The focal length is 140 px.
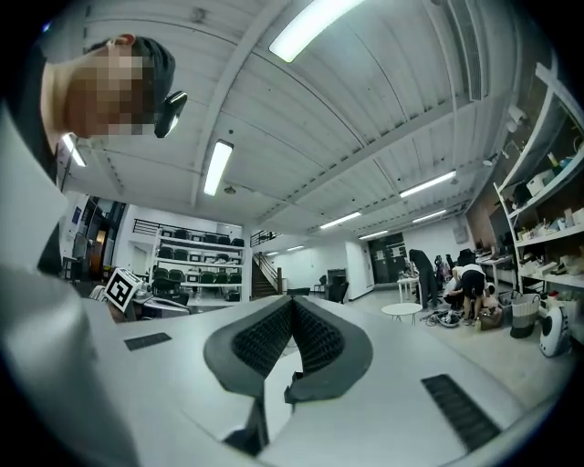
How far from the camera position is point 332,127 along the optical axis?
5.078ft

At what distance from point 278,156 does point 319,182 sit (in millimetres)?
905

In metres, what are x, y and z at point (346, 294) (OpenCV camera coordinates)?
(2.101, 2.572, 5.017)

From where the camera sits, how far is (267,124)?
4.896 feet

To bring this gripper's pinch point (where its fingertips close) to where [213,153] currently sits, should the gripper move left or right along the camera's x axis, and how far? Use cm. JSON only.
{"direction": "left", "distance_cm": 96.7}

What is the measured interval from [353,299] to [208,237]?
5404 mm

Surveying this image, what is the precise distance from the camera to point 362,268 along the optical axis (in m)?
5.64

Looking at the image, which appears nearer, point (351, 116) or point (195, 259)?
point (351, 116)

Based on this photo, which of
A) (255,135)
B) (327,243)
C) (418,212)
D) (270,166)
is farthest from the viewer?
(327,243)

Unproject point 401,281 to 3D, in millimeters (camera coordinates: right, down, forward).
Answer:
(2709, 1304, 2846)

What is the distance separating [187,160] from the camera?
183.2cm

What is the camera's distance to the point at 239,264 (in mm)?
3311

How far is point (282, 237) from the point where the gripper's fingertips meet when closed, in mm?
5609

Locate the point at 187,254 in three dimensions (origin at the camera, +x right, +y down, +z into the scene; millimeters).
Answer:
(-2255, 517, 2492)

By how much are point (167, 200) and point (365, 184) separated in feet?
15.68

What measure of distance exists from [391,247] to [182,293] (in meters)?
6.76

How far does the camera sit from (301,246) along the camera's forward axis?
6.01 m

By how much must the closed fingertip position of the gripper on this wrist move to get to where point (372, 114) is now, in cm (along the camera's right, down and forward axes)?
(101.8, -152.8, 120.3)

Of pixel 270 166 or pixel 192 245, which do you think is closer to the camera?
pixel 270 166

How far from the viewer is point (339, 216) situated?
14.576ft

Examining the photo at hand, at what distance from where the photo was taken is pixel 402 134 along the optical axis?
4.408 ft

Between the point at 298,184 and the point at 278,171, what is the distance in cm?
56.9

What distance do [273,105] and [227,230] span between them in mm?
6025

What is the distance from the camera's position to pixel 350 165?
2.00m

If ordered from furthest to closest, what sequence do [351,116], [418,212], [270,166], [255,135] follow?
[418,212] → [270,166] → [255,135] → [351,116]

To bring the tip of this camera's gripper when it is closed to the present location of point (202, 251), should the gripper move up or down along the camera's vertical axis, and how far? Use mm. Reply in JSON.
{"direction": "down", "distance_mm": 483}
